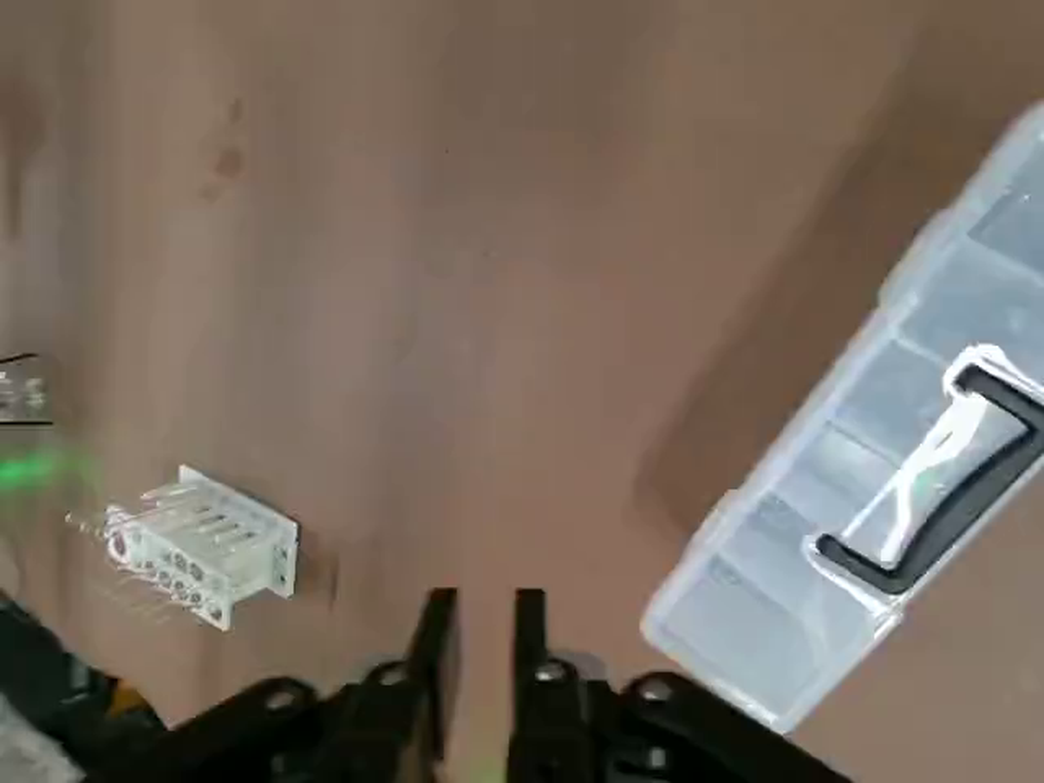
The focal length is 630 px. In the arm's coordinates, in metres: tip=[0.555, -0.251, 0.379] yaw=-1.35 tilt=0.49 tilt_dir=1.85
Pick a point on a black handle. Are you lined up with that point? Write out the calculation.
Black handle: at (987, 482)
Where the gripper would land: (744, 402)
Gap right in the image ≈ 0.140 m
Gap up in the image ≈ -0.016 m
Image right, in the arm's axes = (cos(yaw), sin(yaw)) = (cos(-1.35), sin(-1.35)) = (0.219, -0.976)
Image up, in the arm's axes = (-sin(yaw), cos(yaw)) = (0.976, 0.219)
Move = gap right * image right + gap up * image up = 0.140 * (0.219, -0.976) + (-0.016) * (0.976, 0.219) = (0.015, -0.140) m
New position = tip + move = (0.555, -0.251) + (0.015, -0.140) = (0.570, -0.391) m
Length of the move = sqrt(0.015^2 + (-0.140)^2) = 0.141 m
Lined up (within 0.02 m)? 0.141 >= 0.02, so no
